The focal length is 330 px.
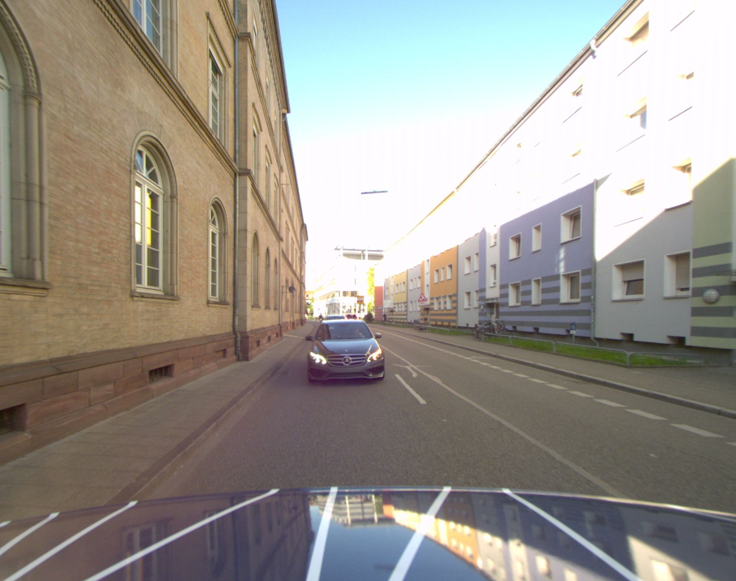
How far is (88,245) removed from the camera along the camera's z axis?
4.15 meters

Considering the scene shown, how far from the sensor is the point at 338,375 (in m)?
7.51

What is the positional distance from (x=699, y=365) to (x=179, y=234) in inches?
560

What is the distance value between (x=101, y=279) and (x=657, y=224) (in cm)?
1505

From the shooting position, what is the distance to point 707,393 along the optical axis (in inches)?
303

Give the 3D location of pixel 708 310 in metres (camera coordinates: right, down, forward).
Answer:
(9.23, 0.62, 10.21)

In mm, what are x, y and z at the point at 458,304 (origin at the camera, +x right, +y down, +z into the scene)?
(7404, 1320, 29289)

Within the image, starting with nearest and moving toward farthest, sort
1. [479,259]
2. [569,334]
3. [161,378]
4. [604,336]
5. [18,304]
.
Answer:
[18,304], [161,378], [604,336], [569,334], [479,259]

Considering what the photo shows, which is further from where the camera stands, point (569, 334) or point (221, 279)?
point (569, 334)

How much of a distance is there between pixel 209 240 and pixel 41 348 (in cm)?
615

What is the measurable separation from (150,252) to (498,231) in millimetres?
21225

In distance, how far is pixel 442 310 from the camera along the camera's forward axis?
33.0m

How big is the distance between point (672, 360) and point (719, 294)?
93.9 inches

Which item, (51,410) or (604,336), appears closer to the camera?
(51,410)

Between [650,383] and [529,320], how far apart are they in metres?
10.3

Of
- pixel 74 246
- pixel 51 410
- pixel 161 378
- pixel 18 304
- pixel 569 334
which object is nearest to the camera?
pixel 18 304

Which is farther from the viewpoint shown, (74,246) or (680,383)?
(680,383)

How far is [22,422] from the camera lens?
117 inches

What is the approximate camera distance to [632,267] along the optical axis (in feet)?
43.0

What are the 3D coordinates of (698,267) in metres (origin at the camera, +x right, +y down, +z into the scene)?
(9.21, -0.57, 10.59)

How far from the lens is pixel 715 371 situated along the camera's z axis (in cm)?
972

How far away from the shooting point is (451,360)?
12369mm

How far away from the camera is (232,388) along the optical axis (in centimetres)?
693
